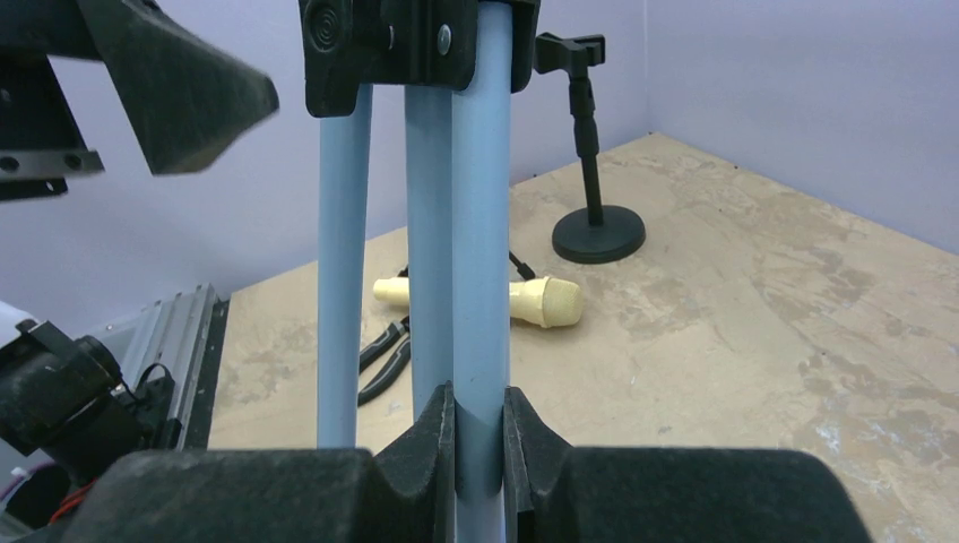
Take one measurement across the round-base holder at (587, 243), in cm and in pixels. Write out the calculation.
True span: about 10.7 cm
Opposite edges: (552, 242), (644, 227)
Span in pixels = sqrt((644 - 552)^2 + (242 - 227)^2) = 93 px
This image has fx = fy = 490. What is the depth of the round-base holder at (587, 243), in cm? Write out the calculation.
Distance from the camera = focal length * true span / span in pixels = 490 * 10.7 / 93 = 56.4 cm
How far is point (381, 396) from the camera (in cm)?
46.5
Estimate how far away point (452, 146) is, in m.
0.12
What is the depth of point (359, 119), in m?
0.12
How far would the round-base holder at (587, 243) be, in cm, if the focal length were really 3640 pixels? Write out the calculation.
Distance from the camera = focal length * true span / span in pixels = 3640 * 10.7 / 93 = 418.8 cm
